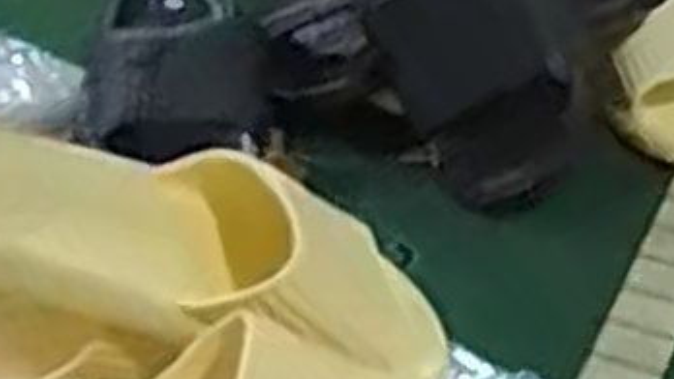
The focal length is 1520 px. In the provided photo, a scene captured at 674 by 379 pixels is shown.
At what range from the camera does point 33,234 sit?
61.3 centimetres

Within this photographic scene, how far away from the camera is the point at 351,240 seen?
65.5cm

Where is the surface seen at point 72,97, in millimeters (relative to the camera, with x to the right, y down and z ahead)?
(-160, -56, 918)

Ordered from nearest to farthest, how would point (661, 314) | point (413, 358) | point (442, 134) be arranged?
point (413, 358) < point (661, 314) < point (442, 134)

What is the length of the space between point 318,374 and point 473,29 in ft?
1.20

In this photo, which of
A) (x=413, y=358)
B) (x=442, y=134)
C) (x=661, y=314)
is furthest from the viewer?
(x=442, y=134)

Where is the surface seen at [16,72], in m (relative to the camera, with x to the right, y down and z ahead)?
(-0.194, -0.071, 0.919)

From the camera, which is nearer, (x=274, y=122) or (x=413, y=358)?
(x=413, y=358)

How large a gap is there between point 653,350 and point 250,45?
1.007ft

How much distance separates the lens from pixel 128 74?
3.005 feet

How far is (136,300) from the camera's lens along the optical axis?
0.62 meters

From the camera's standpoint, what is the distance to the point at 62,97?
92.0 cm

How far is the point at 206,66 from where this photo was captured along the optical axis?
0.92 meters

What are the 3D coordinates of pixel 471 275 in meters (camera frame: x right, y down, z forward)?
(0.077, 0.050, 0.878)

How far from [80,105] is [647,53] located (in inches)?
13.29

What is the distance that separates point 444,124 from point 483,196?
47 mm

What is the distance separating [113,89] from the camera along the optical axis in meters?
0.91

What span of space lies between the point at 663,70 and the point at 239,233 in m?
0.36

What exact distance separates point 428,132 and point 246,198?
0.26 m

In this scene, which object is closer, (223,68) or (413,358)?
(413,358)

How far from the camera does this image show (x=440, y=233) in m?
0.89

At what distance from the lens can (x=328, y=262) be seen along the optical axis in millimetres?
641
